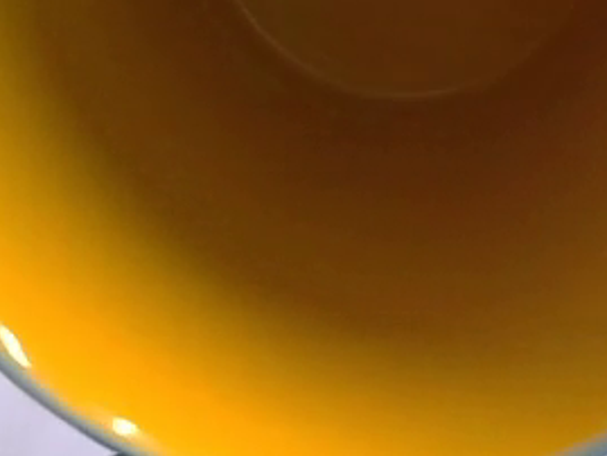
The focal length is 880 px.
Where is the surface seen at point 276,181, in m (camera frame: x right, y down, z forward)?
(-0.004, -0.007, 0.132)

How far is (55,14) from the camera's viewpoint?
0.366 feet

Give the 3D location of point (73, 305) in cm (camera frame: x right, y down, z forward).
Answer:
(-2.3, 0.8, 9.2)

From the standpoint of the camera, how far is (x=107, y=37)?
0.122 meters

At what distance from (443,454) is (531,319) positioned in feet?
0.074

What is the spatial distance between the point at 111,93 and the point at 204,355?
0.042 meters

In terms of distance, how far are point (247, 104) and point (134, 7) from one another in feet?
0.078

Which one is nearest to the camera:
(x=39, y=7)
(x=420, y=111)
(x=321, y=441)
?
(x=321, y=441)

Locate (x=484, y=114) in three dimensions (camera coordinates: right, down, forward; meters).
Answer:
(0.031, -0.019, 0.148)

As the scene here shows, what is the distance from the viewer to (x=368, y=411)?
0.300 ft

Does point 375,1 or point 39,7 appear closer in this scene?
point 39,7

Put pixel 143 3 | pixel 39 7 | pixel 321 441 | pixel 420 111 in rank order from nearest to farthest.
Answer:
pixel 321 441
pixel 39 7
pixel 143 3
pixel 420 111

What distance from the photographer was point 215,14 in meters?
0.150

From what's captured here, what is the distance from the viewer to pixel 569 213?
0.367ft

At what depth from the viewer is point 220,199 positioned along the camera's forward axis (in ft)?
0.403

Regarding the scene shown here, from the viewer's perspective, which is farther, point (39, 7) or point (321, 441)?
point (39, 7)

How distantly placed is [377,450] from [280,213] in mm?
48

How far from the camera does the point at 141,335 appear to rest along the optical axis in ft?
0.310

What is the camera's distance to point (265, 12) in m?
0.158

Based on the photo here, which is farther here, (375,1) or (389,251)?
(375,1)

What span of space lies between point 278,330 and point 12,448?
68.5 centimetres

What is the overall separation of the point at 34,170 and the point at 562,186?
67mm

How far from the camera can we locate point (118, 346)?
9.2 cm
